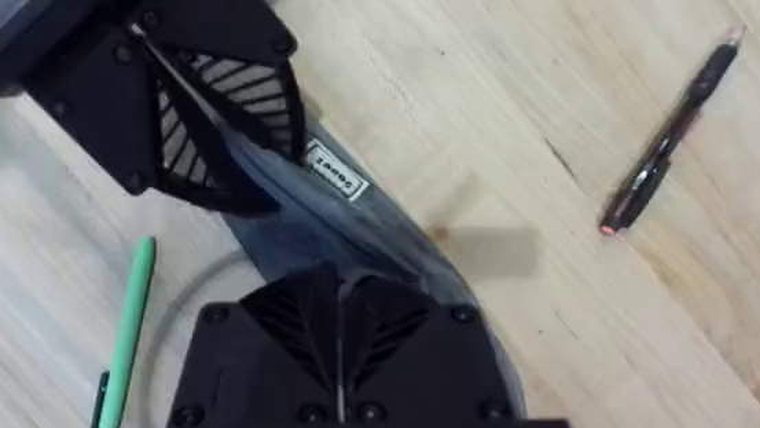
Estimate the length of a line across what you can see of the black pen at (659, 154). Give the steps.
Physical size ≈ 14.9 cm
Endpoints: (606, 234), (742, 34)
Size in pixels = √((742 - 606)² + (234 - 34)²) = 242 px
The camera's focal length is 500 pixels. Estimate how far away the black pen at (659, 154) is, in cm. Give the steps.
Depth = focal length · physical size / size in pixels = 500 · 14.9 / 242 = 30.8 cm
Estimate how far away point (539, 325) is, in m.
0.300
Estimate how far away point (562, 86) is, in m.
0.299
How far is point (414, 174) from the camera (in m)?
0.298
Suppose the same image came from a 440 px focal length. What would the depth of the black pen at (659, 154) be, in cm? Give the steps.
Depth = focal length · physical size / size in pixels = 440 · 14.9 / 242 = 27.1 cm
